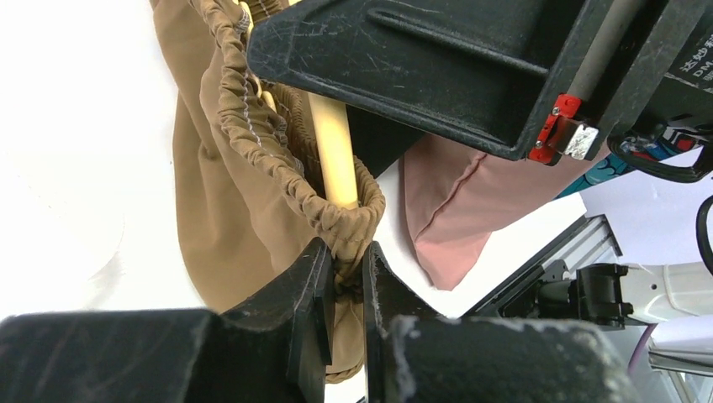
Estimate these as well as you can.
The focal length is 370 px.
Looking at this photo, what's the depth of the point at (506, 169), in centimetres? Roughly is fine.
33

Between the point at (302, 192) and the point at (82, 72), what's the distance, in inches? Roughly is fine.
13

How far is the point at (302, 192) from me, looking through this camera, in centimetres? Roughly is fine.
12

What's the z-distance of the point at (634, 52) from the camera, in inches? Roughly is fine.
4

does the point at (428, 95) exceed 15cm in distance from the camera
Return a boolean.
False

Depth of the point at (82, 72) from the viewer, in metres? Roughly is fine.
0.33

